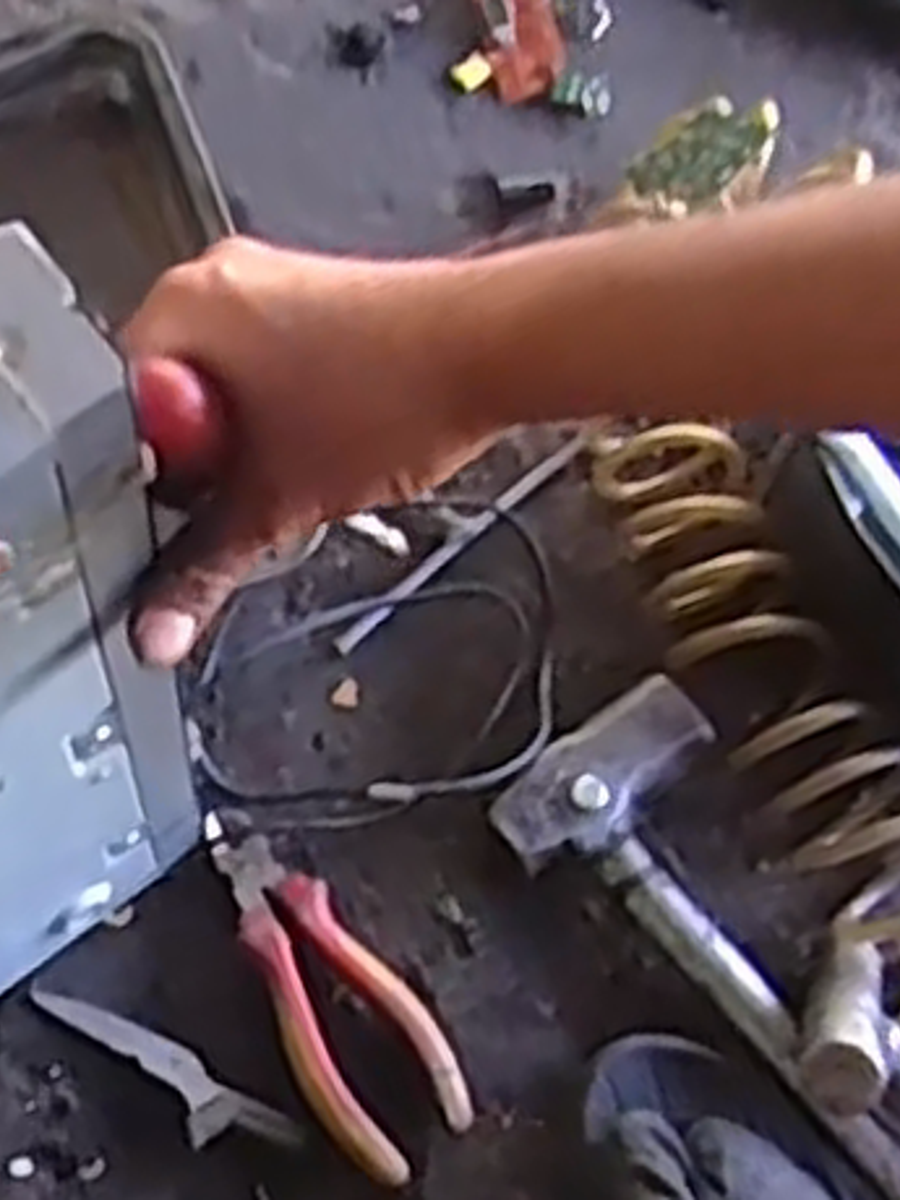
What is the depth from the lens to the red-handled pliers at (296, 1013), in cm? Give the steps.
Edges: (205, 818), (410, 1176)
Real size across the line of sight ≈ 18.0 cm
Size in pixels = √((410 − 205)² + (1176 − 818)²) = 413 px
Focal length ≈ 1770 px
Depth = focal length × real size / size in pixels = 1770 × 18.0 / 413 = 77.1 cm
